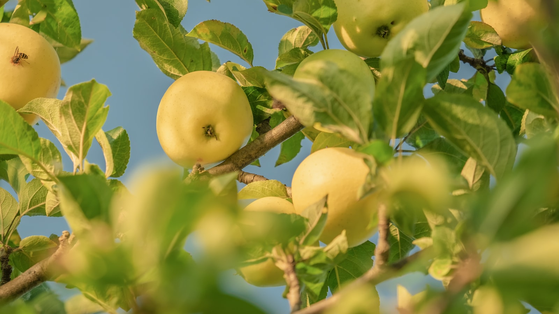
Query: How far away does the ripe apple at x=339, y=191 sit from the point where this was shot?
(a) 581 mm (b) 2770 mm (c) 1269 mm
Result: (a) 581 mm
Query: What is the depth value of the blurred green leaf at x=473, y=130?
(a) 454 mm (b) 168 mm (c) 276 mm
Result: (a) 454 mm
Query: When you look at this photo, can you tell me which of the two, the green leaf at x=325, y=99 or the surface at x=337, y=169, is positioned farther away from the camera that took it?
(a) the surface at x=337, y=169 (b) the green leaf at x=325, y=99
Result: (a) the surface at x=337, y=169
